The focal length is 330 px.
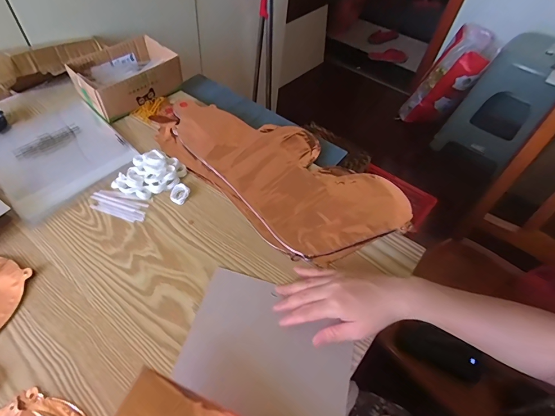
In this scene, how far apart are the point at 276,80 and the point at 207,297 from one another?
1421 millimetres

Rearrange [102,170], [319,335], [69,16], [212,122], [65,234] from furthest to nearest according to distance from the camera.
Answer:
1. [69,16]
2. [212,122]
3. [102,170]
4. [65,234]
5. [319,335]

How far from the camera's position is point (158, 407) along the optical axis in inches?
11.75

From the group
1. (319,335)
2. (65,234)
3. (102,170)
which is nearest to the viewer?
(319,335)

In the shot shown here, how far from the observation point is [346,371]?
0.394 m

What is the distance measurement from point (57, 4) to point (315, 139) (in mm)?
670

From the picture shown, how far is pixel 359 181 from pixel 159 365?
399 mm

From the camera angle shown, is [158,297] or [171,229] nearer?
[158,297]

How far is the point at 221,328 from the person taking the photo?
403 mm

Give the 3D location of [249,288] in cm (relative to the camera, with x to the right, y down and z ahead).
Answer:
(-3.8, 10.6, 44.0)

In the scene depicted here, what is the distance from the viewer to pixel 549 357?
38.0 centimetres

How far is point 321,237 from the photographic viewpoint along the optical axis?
1.622 feet

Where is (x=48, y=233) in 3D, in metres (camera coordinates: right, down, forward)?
(-0.337, 0.037, 0.459)

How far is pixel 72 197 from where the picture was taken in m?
0.503

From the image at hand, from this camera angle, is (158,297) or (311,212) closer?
(158,297)

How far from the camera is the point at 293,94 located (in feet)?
6.183

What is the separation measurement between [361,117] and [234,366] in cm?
182.1

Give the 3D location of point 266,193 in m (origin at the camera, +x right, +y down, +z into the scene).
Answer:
(-0.020, -0.024, 0.542)

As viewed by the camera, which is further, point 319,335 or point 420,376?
point 420,376

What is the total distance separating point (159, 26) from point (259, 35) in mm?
382

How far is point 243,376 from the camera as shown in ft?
1.218

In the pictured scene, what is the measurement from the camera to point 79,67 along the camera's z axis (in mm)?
620

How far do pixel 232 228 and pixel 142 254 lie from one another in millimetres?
134
